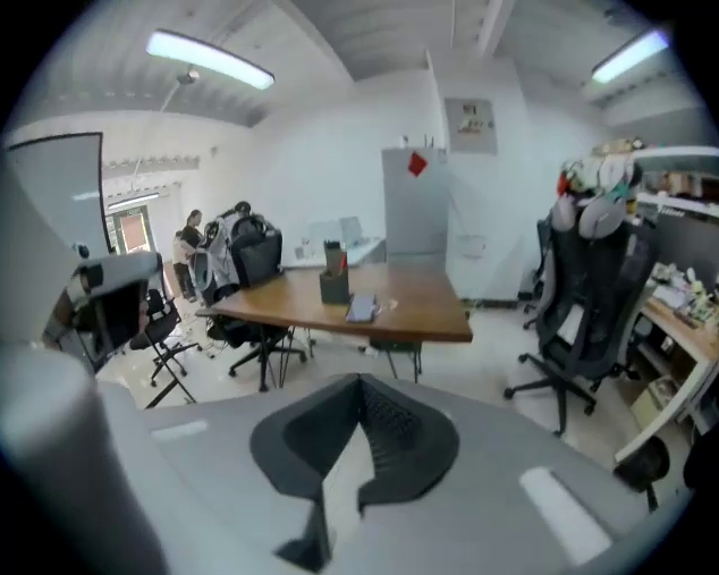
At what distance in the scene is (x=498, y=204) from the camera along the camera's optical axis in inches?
51.57

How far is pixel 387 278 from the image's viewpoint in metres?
0.747

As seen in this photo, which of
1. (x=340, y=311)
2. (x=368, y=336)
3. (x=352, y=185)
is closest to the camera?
(x=368, y=336)

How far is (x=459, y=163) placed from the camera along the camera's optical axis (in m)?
1.277

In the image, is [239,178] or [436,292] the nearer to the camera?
[436,292]

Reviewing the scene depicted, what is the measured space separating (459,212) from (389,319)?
1584 mm

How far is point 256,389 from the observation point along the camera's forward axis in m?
1.029

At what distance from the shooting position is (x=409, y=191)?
1.200 m

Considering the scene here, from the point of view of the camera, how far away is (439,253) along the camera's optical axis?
1.383m

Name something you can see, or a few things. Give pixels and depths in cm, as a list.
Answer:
- table (338, 310): 53.2 cm

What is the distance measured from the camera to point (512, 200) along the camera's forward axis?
1.243 m

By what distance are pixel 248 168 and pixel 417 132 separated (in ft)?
7.727

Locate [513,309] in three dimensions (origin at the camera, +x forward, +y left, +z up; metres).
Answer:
(1.646, -1.862, -0.261)

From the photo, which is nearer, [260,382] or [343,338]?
[260,382]

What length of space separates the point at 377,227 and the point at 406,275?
131.6 cm

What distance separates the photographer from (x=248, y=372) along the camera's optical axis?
117.5 centimetres

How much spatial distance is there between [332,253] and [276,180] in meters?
2.214

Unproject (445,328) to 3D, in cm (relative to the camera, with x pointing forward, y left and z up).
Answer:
(38.6, -20.9, -10.0)
